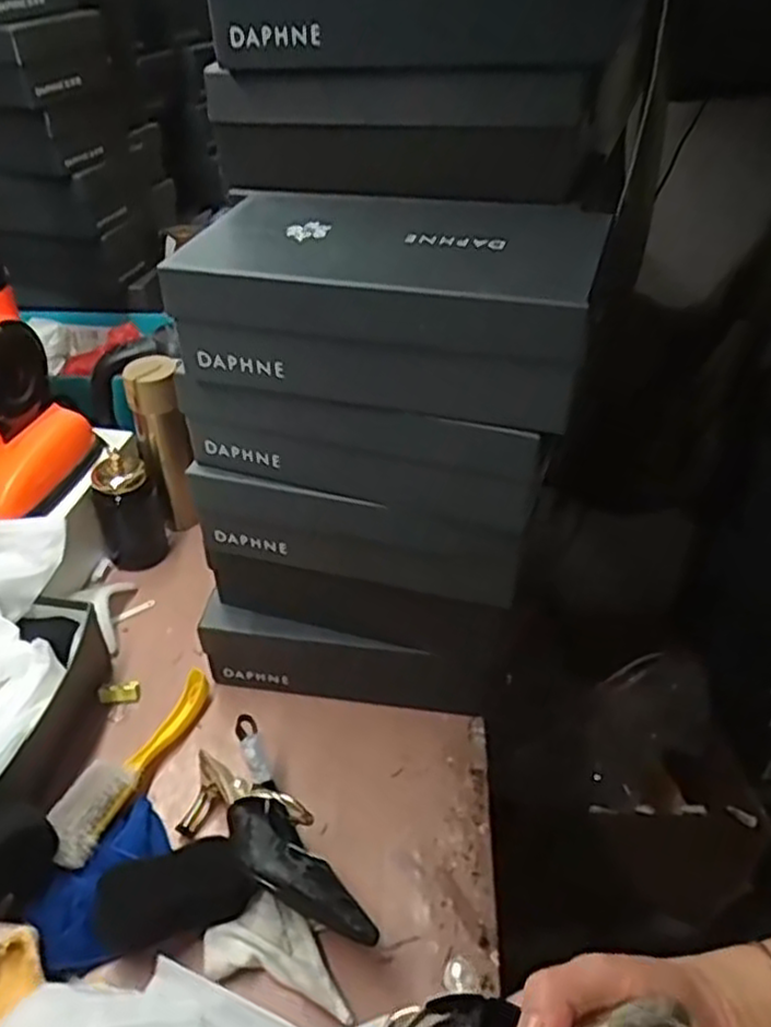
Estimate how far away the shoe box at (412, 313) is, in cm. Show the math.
Edge pixels: (161, 264), (588, 330)
Real size parallel to the image plane: about 32.6 cm
Size in pixels = sqrt((588 - 161)^2 + (330 - 264)^2) = 432 px
Focal length: about 780 px
Depth = focal length * real size / size in pixels = 780 * 32.6 / 432 = 58.9 cm
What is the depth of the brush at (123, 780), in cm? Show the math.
Edge pixels: (205, 673), (54, 860)
Real size parallel to the image plane: about 23.6 cm
Size in pixels = sqrt((205 - 54)^2 + (860 - 673)^2) = 240 px
Depth = focal length * real size / size in pixels = 780 * 23.6 / 240 = 76.7 cm
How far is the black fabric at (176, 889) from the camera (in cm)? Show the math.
Edge pixels: (94, 930), (254, 878)
Real size parallel to the image plane: about 14.1 cm
Size in pixels = sqrt((254 - 94)^2 + (930 - 878)^2) = 168 px
Depth = focal length * real size / size in pixels = 780 * 14.1 / 168 = 65.5 cm
